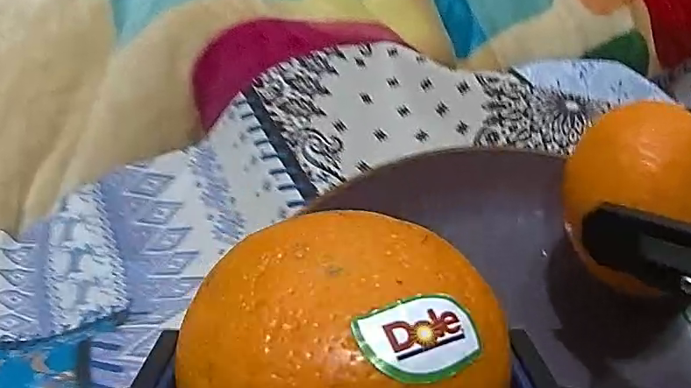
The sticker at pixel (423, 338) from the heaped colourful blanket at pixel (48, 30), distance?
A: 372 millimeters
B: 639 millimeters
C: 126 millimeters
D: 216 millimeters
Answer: A
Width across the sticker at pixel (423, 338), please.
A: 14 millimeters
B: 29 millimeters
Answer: A
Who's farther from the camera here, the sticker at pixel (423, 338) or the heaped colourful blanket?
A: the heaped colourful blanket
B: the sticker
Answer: A
